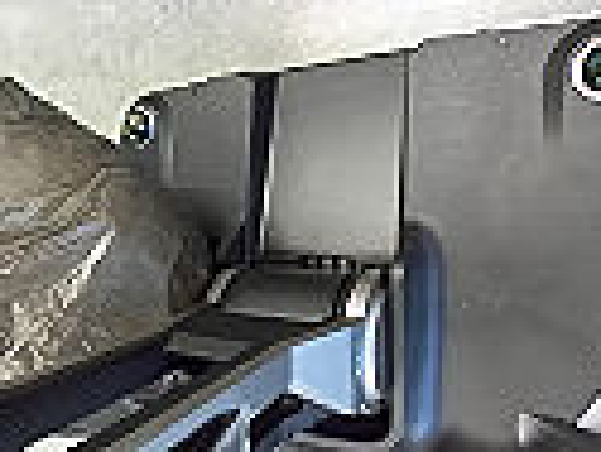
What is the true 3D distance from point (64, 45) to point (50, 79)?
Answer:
3.7 inches
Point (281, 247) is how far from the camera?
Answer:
21.2 inches
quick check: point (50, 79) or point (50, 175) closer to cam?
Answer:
point (50, 175)
